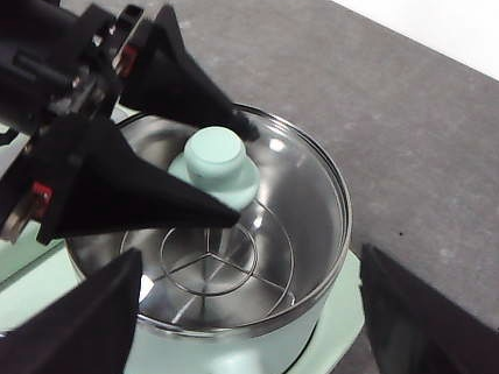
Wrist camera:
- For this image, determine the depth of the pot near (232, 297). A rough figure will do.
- ~12in.
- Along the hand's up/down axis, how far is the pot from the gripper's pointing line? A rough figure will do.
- Down: 5in.
